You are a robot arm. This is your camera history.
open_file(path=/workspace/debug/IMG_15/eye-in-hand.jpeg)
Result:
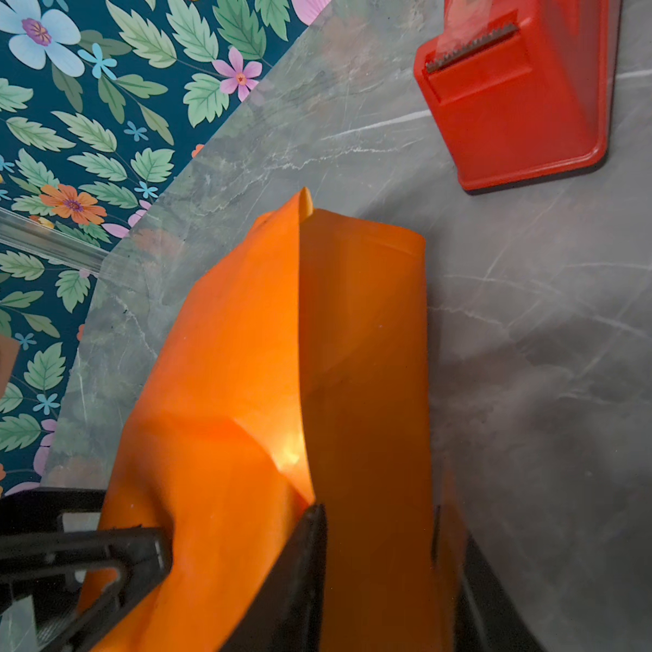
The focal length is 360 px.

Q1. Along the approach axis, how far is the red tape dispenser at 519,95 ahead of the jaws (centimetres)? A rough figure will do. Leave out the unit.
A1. 8

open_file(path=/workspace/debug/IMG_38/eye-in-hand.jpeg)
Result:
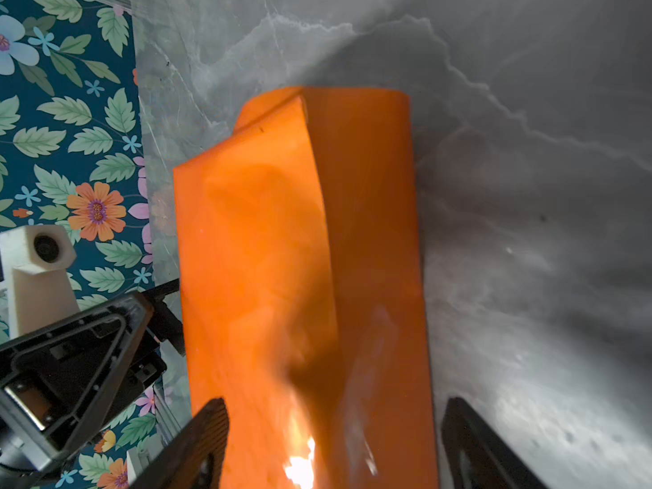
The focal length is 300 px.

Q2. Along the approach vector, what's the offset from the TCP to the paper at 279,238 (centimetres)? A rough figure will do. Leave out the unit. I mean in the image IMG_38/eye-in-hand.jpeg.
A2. 3

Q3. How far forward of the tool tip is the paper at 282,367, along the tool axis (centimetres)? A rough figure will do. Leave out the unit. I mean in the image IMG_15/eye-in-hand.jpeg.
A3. 3

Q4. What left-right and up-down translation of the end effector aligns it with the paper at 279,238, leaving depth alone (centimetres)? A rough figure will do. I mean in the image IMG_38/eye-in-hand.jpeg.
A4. 2 left, then 4 up

